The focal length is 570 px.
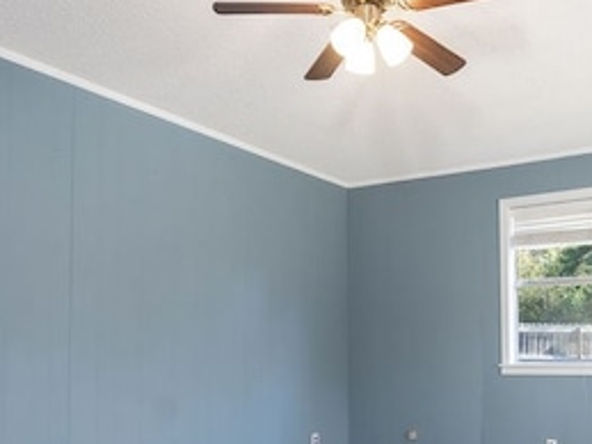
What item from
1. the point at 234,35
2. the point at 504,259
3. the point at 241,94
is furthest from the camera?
the point at 504,259

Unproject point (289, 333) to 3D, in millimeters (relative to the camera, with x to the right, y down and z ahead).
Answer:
(-17, 893, 4568)

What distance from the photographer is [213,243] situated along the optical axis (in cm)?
417

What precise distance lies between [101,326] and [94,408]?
453mm

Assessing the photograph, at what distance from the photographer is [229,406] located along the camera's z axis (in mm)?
4026

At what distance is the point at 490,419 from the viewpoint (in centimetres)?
414

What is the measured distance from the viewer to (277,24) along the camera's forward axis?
2.78 metres

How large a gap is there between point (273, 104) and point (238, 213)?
3.19 ft

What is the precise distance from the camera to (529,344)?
4155 mm

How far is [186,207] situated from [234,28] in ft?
4.80

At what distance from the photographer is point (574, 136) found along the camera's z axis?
381 cm

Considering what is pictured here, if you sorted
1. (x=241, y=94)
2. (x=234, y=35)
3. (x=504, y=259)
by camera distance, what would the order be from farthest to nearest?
1. (x=504, y=259)
2. (x=241, y=94)
3. (x=234, y=35)

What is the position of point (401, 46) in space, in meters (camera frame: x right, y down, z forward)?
(0.41, -0.64, 2.19)

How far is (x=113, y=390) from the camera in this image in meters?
3.46

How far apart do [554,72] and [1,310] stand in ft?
9.93

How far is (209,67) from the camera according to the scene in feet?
10.9

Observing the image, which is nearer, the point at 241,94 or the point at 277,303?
the point at 241,94

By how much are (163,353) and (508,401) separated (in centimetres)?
251

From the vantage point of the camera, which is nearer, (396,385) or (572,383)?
(572,383)

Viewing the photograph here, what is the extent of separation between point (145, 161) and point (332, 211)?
1.83 m

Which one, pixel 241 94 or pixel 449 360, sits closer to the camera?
pixel 241 94

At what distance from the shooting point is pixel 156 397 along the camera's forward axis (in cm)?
364

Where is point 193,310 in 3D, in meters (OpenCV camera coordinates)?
(-0.62, 0.60, 3.96)
